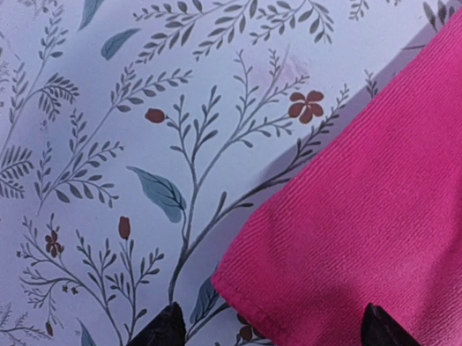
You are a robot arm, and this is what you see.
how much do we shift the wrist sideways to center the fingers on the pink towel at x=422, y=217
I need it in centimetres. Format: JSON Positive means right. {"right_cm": 5}
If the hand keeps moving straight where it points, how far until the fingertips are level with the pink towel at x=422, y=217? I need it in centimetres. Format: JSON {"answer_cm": 2}
